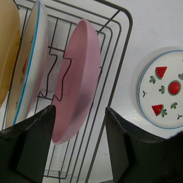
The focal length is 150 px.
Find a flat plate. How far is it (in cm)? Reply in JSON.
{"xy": [173, 89], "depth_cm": 39.5}
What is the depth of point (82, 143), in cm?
38.6
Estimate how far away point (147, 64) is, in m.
0.38
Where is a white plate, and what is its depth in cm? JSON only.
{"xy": [34, 61], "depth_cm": 14.6}
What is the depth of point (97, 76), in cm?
17.0
